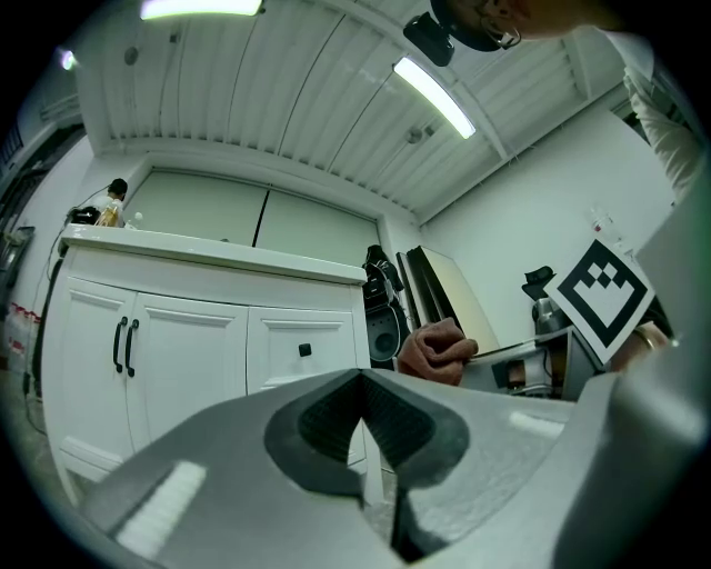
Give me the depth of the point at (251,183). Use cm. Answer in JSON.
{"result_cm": 184.8}
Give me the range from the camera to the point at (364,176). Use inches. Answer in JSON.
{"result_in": 88.8}
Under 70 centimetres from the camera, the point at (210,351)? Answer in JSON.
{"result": true}
